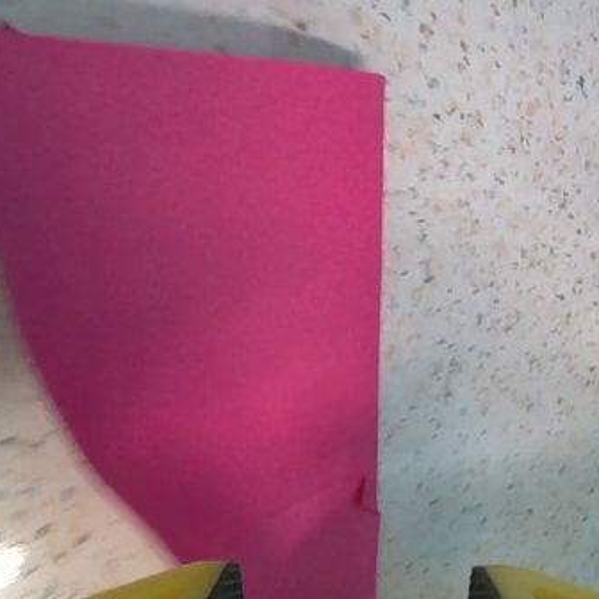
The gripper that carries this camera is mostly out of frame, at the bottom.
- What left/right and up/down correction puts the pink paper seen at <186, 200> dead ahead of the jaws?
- 3.4 cm to the left and 3.5 cm up should do it.
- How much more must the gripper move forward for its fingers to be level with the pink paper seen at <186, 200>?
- Still 6.6 cm.
